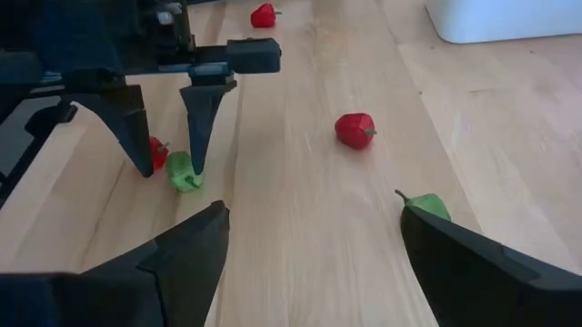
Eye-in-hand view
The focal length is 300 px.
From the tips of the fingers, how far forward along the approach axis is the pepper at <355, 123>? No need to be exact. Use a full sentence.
The remaining forward travel before the fingers are even with the pepper at <355, 123> is 16 centimetres.
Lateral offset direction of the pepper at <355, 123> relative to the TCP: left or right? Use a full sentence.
With respect to the fingers, the pepper at <355, 123> is located on the right.
